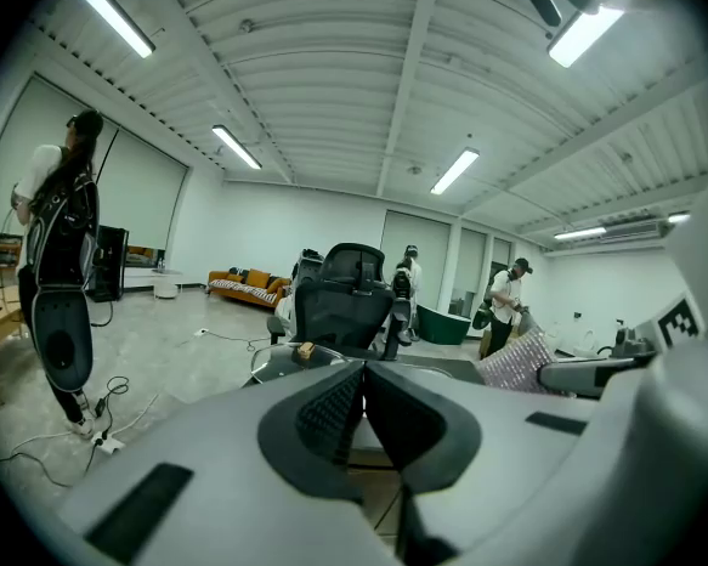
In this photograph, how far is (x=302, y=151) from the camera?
8.573 ft

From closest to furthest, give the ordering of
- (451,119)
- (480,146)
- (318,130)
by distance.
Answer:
(451,119), (480,146), (318,130)

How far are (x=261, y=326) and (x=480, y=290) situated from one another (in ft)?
14.772

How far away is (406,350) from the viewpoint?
2808mm

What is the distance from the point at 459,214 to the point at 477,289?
5.958 feet

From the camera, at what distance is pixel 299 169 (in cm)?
326.8

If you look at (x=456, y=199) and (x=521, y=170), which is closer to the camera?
(x=521, y=170)

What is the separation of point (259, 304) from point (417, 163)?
3.545m

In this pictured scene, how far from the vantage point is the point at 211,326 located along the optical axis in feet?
7.157

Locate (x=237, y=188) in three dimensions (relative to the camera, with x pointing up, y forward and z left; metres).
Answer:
(2.206, 3.670, 2.823)

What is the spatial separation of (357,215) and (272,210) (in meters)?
1.908

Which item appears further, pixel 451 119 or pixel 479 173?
pixel 479 173

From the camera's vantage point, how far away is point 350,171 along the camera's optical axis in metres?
3.069

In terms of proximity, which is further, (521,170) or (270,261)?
(270,261)

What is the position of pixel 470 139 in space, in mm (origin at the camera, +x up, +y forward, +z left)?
(1691, 1548, -1367)

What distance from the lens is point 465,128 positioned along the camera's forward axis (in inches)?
55.63

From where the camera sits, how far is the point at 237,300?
353.3 cm

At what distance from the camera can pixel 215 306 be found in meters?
2.893

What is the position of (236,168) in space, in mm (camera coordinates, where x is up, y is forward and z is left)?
(2529, 3290, 2689)

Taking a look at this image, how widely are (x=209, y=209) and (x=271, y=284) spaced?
96.09 inches

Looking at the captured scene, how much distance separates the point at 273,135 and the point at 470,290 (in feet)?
16.312

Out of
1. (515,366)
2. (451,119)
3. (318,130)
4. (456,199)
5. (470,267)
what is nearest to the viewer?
(515,366)

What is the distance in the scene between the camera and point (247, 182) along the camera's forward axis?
3.672 metres
